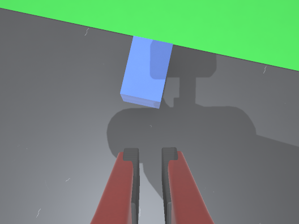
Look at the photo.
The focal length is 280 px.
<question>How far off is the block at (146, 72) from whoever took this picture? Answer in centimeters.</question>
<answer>approx. 27.2 centimeters</answer>
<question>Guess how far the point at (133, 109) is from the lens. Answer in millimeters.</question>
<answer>approx. 305 millimeters</answer>
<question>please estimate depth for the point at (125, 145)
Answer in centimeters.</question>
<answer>approx. 29.9 centimeters</answer>
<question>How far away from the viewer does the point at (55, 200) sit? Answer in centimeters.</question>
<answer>approx. 29.0 centimeters</answer>
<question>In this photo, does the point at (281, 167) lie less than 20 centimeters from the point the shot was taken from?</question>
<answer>no</answer>
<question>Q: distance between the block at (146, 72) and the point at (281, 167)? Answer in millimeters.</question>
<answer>approx. 171 millimeters</answer>
